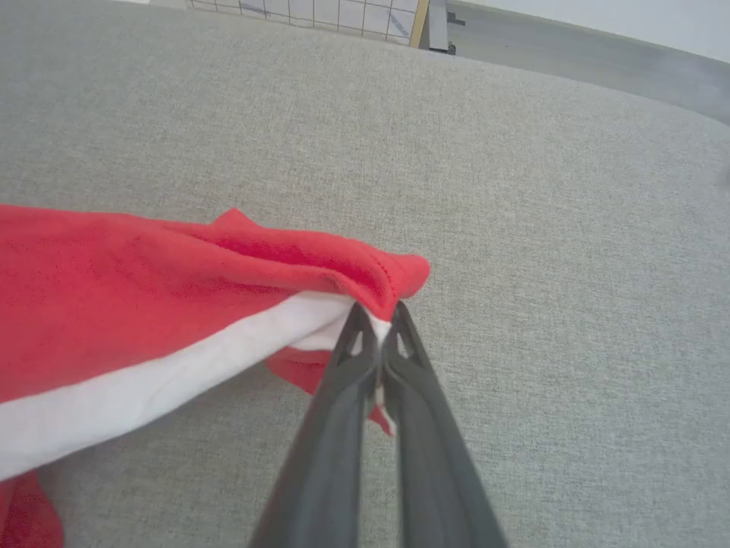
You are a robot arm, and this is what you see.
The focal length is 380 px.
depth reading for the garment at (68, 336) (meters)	0.136
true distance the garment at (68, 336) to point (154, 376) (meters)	0.039
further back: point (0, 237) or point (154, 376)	point (0, 237)
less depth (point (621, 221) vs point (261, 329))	point (261, 329)
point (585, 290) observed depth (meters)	0.207
